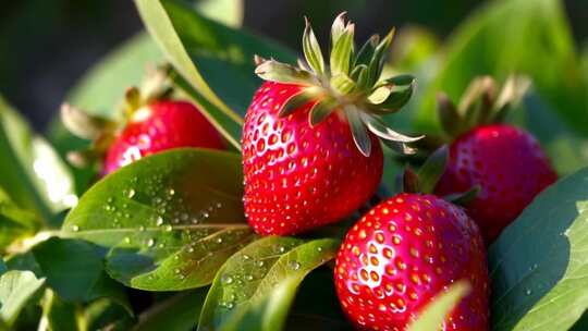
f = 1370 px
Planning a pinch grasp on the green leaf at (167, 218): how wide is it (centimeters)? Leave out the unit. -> 3.0
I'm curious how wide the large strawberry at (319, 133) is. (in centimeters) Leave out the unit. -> 3.0
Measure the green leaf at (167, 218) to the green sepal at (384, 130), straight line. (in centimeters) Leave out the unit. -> 5.2
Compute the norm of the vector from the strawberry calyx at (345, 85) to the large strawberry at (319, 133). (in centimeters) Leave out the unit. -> 1.1
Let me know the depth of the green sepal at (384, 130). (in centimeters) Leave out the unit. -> 28.9
